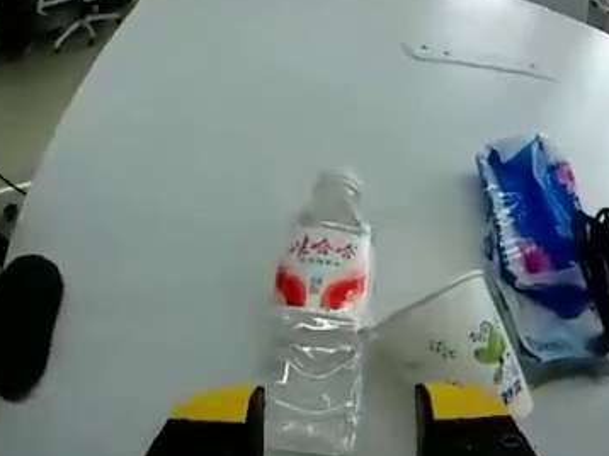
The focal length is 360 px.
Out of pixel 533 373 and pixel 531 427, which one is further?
pixel 533 373

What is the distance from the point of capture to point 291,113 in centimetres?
33.5

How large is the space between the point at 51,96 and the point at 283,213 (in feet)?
7.276

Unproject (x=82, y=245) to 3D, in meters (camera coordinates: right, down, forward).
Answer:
(-0.168, 0.013, 0.234)

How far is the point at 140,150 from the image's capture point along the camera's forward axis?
295 mm

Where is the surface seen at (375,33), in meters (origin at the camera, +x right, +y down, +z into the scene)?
(0.099, -0.291, 0.473)

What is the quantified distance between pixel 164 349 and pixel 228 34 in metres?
0.419

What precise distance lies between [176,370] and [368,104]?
0.980ft

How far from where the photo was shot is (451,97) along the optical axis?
0.378 meters

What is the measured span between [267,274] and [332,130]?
0.158 m

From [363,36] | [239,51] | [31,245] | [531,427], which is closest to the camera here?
[531,427]

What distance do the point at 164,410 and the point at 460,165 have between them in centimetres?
30.5

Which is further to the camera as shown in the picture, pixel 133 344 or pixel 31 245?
pixel 31 245

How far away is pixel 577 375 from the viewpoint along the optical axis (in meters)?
0.187

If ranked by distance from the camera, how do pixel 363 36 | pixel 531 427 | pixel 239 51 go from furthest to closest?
pixel 363 36 > pixel 239 51 > pixel 531 427

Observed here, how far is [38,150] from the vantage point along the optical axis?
1397 millimetres

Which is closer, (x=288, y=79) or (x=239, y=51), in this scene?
(x=288, y=79)

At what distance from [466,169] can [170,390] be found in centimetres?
29.6

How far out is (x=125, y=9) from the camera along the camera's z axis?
235.1cm

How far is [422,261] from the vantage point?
242 mm

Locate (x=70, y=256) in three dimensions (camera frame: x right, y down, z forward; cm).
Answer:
(-17.7, 2.0, 22.8)

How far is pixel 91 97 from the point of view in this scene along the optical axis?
0.349 m

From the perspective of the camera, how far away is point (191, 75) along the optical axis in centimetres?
37.2
